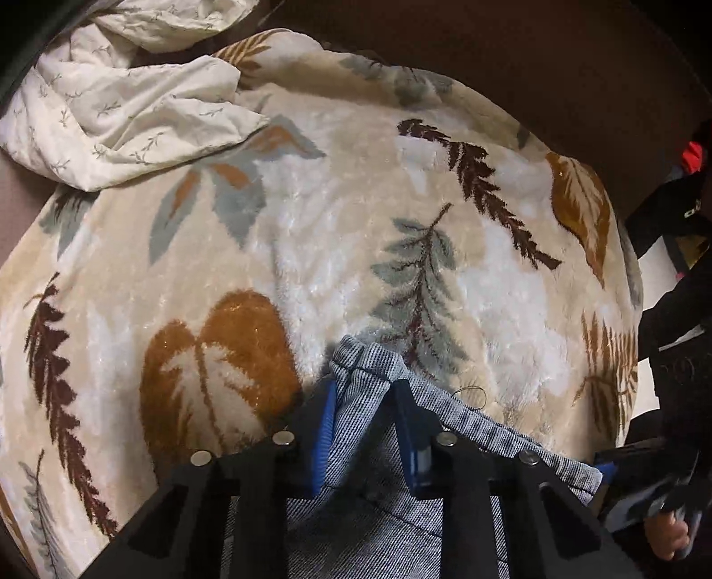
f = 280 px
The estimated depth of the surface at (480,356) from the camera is 149 mm.
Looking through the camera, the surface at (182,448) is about 105 mm away.
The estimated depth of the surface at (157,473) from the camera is 95 mm.
